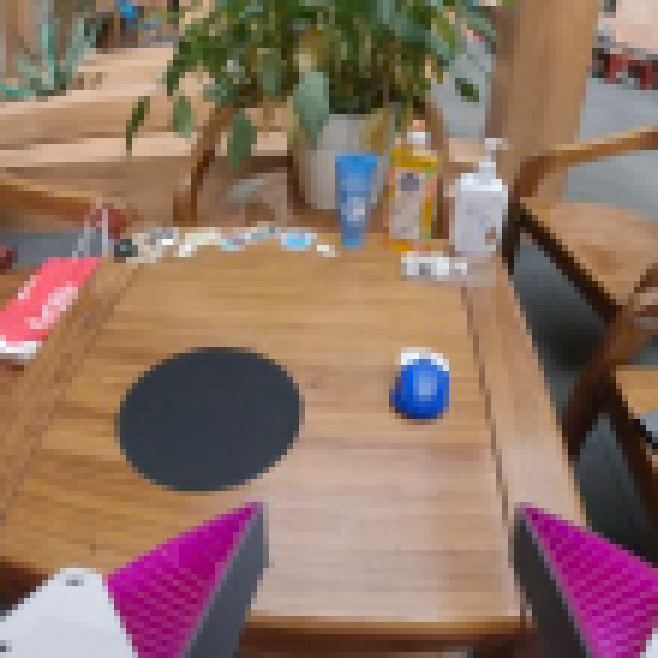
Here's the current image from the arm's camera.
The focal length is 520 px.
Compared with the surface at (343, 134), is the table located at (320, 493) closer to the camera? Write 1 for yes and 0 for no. 1
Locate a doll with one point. I can't answer that: there isn't a doll in the photo.
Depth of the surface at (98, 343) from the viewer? 66.5 cm.
